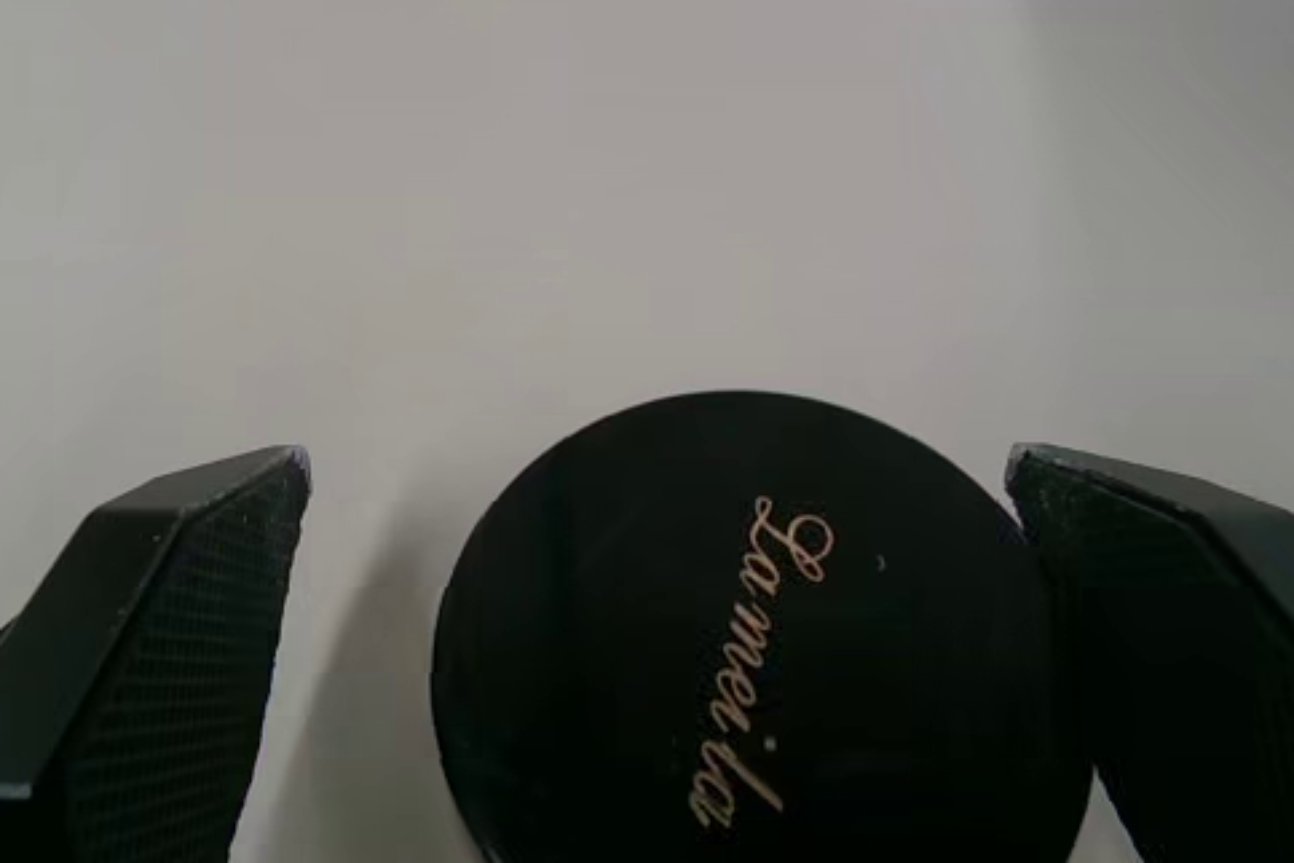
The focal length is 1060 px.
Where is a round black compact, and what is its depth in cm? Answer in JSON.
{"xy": [767, 767], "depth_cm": 7.1}
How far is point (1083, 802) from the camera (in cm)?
7.2
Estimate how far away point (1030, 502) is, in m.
0.090
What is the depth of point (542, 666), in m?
0.078
